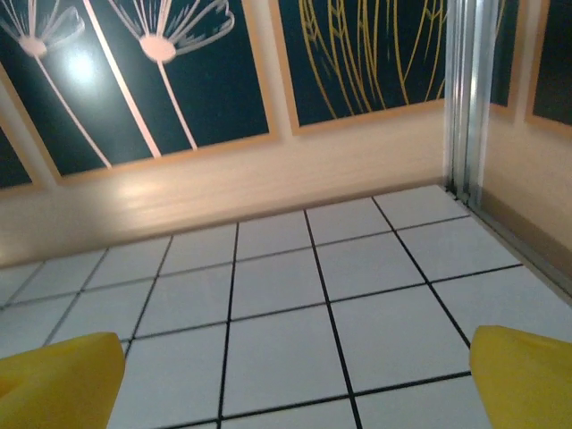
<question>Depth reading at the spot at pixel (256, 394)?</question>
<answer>27.7 centimetres</answer>
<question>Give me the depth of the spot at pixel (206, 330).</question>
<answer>34.8 centimetres</answer>
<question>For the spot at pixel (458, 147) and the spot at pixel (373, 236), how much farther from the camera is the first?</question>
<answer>7.8 centimetres</answer>
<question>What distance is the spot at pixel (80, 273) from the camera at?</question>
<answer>48.4 centimetres</answer>
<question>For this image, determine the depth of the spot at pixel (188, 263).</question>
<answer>45.7 centimetres</answer>
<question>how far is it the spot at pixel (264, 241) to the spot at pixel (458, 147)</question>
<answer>31.6 centimetres</answer>
